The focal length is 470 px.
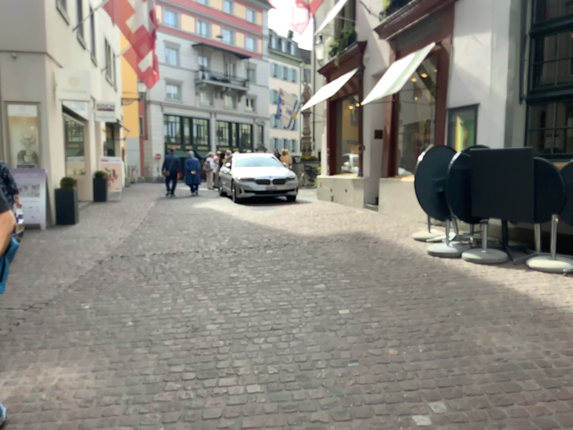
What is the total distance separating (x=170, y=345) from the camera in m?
3.27

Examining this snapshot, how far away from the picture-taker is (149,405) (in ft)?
8.23

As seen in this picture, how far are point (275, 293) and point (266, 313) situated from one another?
1.78 feet

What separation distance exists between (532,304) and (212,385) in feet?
8.33

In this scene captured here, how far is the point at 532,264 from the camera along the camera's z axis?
15.9 ft

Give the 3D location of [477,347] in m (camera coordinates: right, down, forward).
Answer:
(1.22, 0.82, 2.96)

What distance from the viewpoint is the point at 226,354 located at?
121 inches

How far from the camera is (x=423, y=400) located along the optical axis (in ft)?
7.84

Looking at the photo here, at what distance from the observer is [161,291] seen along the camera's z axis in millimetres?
4590

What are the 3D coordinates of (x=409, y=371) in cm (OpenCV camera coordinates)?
(73, 89, 269)

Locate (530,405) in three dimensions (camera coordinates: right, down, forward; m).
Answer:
(1.21, 0.92, 2.30)

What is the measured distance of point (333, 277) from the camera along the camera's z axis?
4.76 metres

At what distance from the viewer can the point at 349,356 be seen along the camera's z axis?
2.94 metres

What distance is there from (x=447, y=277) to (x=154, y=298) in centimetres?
277

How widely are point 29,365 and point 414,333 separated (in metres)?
2.53

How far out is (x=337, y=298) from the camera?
13.5 ft
